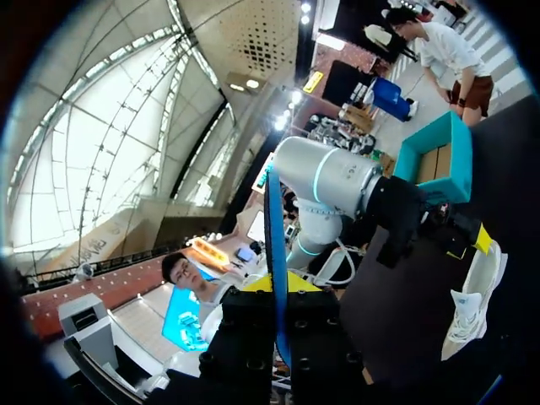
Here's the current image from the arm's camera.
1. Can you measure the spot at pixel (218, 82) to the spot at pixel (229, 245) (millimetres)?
~6233 millimetres
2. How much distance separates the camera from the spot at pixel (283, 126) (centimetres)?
~665.8 centimetres
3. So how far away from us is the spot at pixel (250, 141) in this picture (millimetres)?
~6834 millimetres
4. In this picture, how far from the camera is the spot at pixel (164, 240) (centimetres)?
~507.3 centimetres
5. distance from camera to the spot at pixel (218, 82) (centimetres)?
~473.1 centimetres
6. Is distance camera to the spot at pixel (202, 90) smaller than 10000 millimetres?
yep
